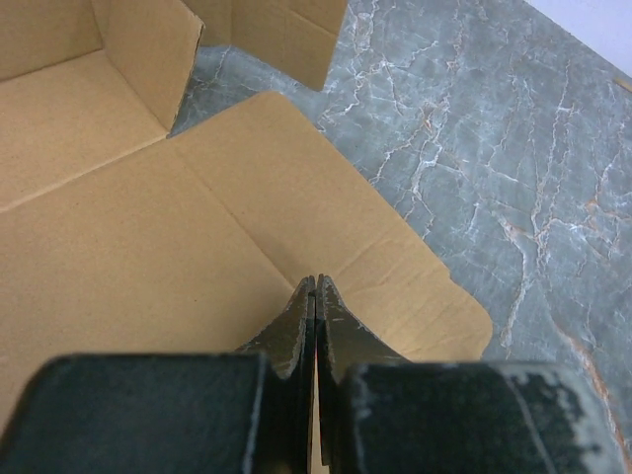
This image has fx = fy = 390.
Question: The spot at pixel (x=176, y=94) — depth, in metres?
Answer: It's 0.175 m away.

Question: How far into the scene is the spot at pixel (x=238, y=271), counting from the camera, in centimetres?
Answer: It's about 16.6 cm away.

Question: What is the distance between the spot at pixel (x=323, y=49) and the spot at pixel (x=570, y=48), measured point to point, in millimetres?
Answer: It's about 259 mm.

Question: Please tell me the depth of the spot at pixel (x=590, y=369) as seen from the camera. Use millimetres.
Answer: I'd estimate 192 mm.

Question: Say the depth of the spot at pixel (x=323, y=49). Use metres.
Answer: Approximately 0.201 m.

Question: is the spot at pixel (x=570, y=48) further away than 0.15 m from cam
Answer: yes

